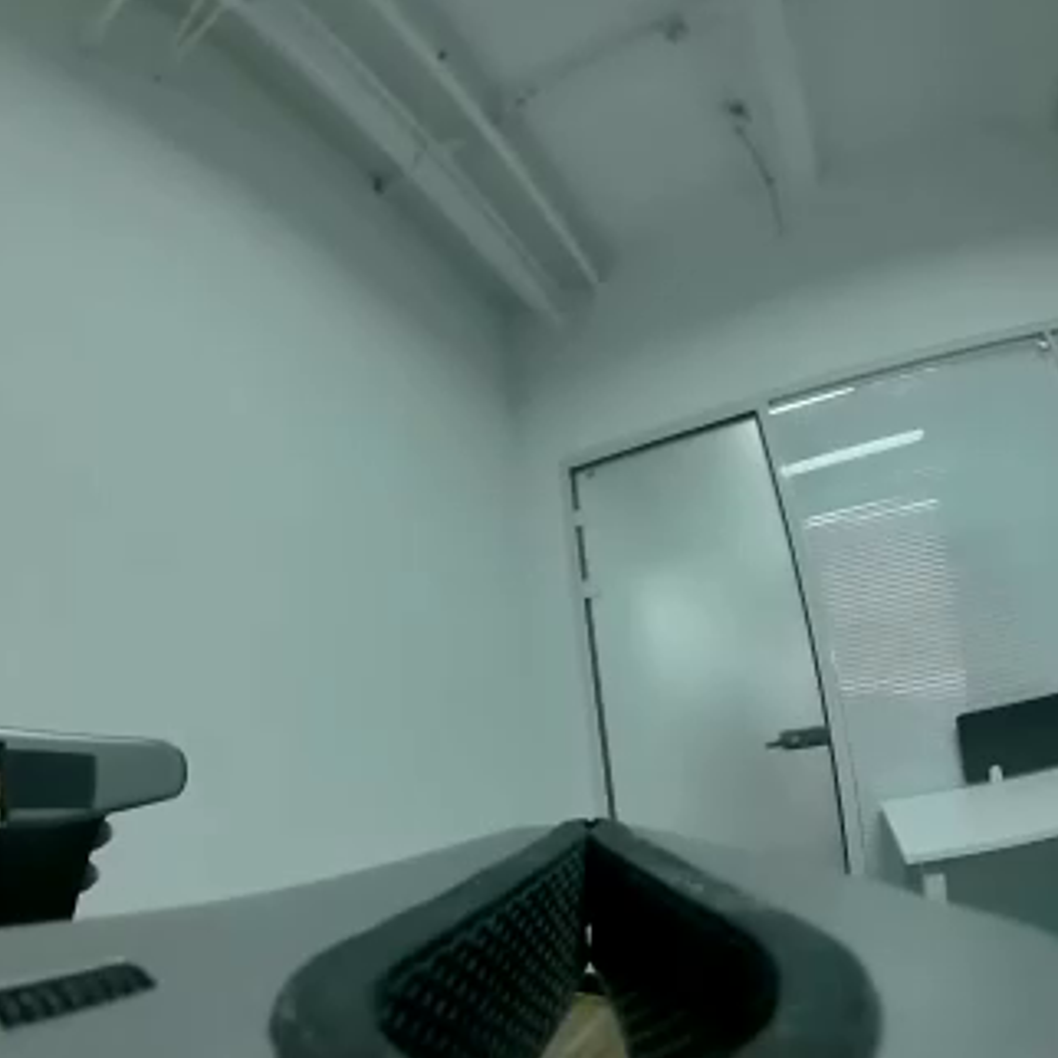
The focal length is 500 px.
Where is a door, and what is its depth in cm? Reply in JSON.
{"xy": [694, 635], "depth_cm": 197.0}
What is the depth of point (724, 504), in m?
2.025
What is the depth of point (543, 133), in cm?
185.7
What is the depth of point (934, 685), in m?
1.544
